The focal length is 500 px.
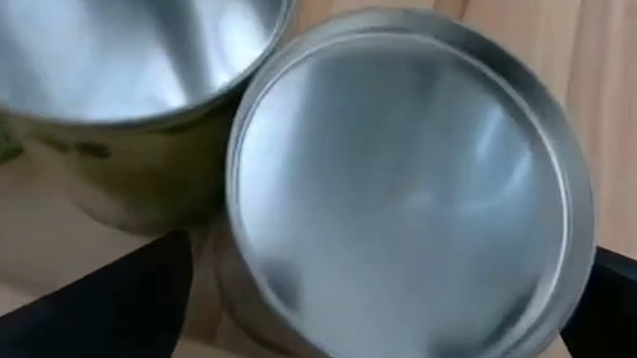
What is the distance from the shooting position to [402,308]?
8.4cm

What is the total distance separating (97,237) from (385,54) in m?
0.117

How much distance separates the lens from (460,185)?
0.302ft

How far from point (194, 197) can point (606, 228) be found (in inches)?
6.72

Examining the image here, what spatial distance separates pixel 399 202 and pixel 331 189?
12 millimetres

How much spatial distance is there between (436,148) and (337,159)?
19mm

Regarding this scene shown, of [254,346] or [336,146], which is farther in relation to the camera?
[254,346]

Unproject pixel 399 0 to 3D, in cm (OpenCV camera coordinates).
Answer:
(3.6, -7.9, 21.8)

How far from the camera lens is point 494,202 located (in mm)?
92

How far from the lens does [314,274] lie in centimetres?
8.3

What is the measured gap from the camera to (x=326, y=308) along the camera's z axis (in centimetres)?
8.2

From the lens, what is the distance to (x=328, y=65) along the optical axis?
95 mm

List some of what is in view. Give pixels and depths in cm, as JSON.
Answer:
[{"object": "silver-topped can", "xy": [406, 192], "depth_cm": 9.0}]

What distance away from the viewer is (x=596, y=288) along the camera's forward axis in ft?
0.289

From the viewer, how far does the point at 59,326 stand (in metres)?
0.065

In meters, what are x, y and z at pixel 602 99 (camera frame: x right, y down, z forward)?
(0.131, -0.037, 0.225)

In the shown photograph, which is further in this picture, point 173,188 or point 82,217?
point 82,217

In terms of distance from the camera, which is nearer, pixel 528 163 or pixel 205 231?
pixel 528 163
